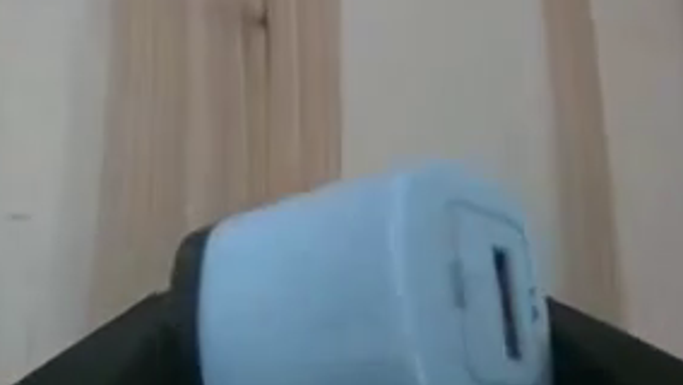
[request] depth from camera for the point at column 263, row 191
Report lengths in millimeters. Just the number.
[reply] 123
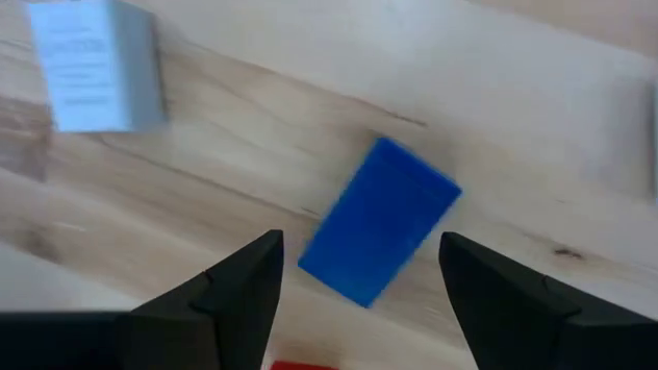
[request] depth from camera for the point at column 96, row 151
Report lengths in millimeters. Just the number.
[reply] 159
